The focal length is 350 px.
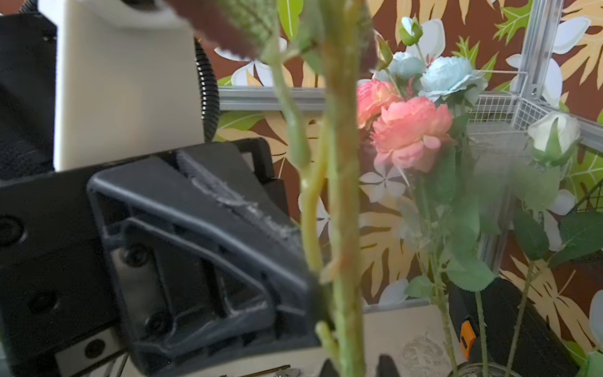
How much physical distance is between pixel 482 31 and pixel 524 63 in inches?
4.18

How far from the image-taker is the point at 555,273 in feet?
1.926

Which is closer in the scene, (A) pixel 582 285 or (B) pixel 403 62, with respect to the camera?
(B) pixel 403 62

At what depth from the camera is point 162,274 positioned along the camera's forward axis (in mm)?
117

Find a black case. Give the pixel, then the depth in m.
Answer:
(541, 349), 0.532 m

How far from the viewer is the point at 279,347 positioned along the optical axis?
0.295 ft

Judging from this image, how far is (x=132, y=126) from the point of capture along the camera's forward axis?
0.438 ft

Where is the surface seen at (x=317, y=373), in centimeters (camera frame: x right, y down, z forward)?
(3.2, 28.5, 60.3)

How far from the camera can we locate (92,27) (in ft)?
0.384

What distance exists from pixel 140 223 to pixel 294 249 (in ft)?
0.152

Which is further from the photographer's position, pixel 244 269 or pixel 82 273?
pixel 82 273

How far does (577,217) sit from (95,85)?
429mm

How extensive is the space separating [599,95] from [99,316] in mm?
644

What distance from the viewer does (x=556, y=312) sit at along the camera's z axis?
0.589 meters

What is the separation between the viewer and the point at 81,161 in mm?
127

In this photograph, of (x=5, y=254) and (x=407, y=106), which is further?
(x=407, y=106)

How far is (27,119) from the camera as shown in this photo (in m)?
0.167

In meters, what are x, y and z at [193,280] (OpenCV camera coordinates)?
(-0.033, 0.027, 0.121)
